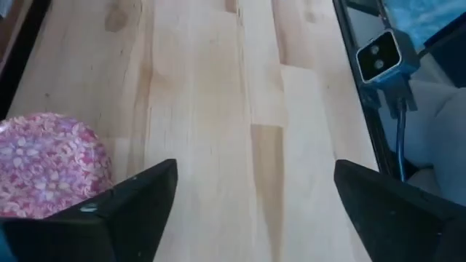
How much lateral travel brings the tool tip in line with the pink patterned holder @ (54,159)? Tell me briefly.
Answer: 10.2 cm to the left, roughly.
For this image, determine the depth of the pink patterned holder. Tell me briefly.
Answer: About 11.9 cm.
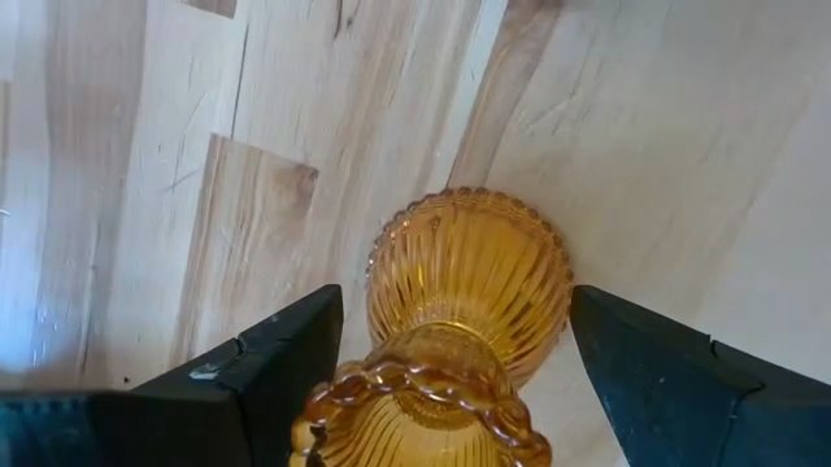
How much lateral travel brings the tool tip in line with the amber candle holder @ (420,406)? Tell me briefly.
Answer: 1.0 cm to the left, roughly.
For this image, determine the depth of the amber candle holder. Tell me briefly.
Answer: About 8.1 cm.
